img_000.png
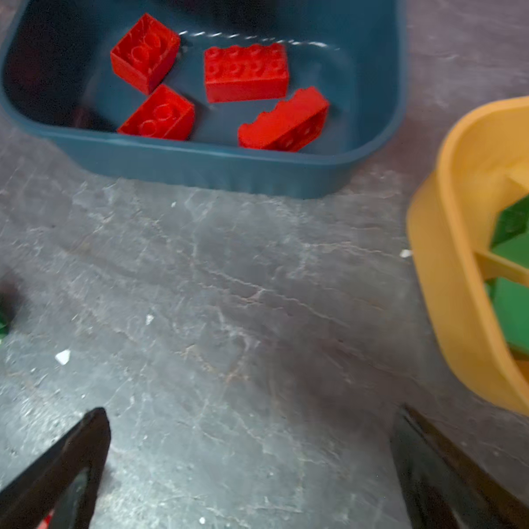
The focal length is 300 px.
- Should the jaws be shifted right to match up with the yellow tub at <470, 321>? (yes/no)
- Yes.
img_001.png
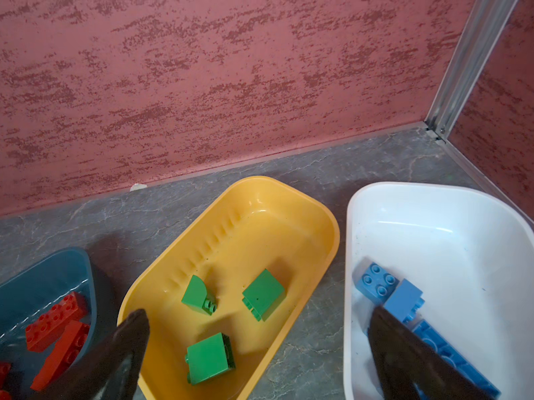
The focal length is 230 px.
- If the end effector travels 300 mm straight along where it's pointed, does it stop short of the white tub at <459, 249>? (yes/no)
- No.
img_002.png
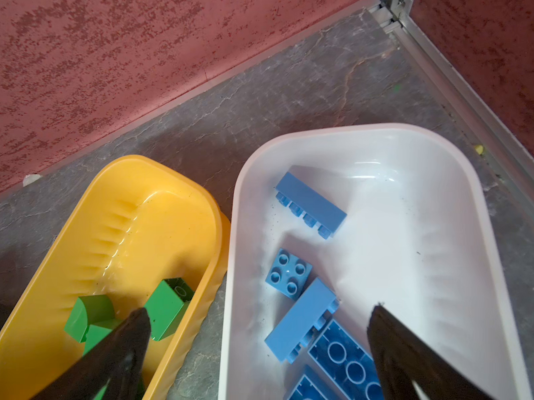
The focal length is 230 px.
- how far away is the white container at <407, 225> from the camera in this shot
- The white container at <407, 225> sits about 198 mm away.
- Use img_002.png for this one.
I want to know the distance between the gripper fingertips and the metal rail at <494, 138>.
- About 315 mm from the metal rail at <494, 138>.
